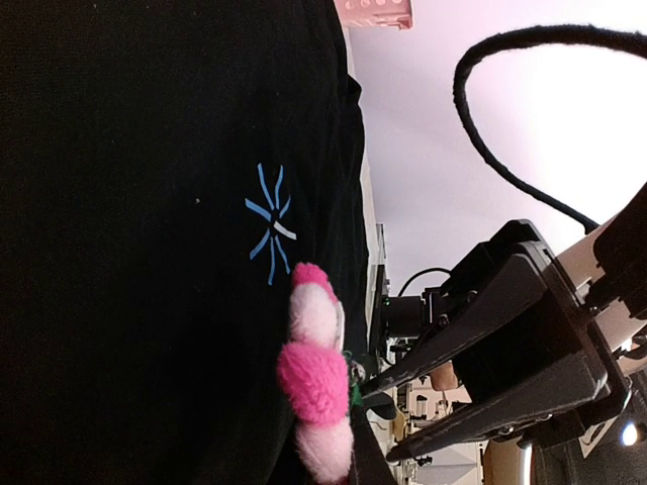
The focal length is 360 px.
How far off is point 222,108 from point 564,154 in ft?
2.095

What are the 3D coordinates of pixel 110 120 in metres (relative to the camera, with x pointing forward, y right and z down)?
(0.061, -0.043, -0.025)

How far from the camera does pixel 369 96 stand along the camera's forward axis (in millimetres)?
542

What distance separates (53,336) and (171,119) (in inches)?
2.32

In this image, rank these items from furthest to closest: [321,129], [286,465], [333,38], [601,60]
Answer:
[601,60] → [333,38] → [321,129] → [286,465]

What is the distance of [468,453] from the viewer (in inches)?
126.96

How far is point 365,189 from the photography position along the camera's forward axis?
500 millimetres

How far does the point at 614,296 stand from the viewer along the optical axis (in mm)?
114

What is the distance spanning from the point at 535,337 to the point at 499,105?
516 millimetres

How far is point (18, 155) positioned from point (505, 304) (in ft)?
0.463

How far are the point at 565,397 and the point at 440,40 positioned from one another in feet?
1.797

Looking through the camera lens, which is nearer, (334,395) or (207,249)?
(334,395)

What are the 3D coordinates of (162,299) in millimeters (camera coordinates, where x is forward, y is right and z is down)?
(77, -38, 13)

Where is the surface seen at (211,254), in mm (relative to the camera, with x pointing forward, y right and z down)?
(101, -33, 3)

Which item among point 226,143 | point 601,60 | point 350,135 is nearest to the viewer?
point 226,143

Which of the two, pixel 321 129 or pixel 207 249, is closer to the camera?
pixel 207 249

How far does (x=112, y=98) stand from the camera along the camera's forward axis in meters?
0.060

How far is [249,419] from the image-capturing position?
115mm

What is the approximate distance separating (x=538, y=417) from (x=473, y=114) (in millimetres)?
543

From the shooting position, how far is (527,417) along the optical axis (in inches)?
3.73

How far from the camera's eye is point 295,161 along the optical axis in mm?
179

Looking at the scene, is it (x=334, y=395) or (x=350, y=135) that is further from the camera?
(x=350, y=135)

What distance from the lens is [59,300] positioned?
48 millimetres
